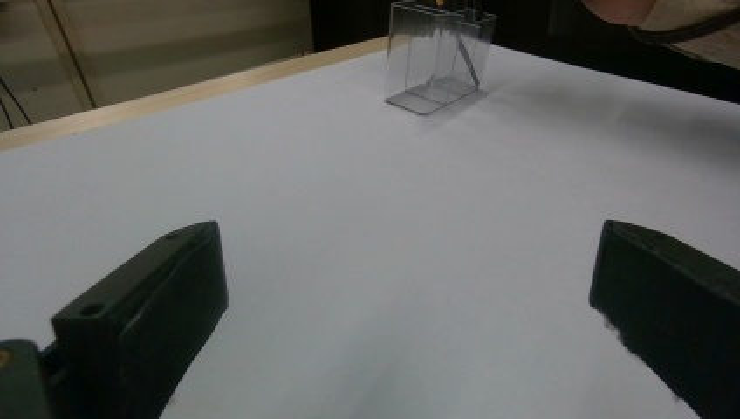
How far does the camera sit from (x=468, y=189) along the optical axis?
0.993 feet

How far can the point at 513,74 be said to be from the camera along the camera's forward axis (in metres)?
0.531

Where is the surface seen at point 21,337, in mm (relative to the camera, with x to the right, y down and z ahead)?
(-167, 61, 180)

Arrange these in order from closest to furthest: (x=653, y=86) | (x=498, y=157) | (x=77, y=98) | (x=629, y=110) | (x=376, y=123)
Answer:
(x=498, y=157) < (x=376, y=123) < (x=629, y=110) < (x=653, y=86) < (x=77, y=98)

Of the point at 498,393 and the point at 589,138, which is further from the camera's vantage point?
the point at 589,138

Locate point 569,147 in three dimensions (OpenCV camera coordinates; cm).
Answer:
(19.6, -6.2, 37.1)

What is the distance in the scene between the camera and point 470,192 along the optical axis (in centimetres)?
29.9

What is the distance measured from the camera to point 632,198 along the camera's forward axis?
1.015ft

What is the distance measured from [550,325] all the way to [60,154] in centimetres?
37.9

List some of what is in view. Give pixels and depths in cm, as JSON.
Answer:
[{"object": "box", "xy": [437, 56], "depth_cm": 37.0}]

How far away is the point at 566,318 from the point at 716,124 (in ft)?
1.326

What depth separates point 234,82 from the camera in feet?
1.646

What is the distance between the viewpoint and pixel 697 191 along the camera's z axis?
324 millimetres

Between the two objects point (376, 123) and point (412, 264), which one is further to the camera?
point (376, 123)

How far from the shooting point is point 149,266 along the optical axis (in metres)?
0.068

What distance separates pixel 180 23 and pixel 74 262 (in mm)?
1456

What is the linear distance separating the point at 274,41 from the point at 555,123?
159.1 cm

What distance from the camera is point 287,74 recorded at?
54.1 cm
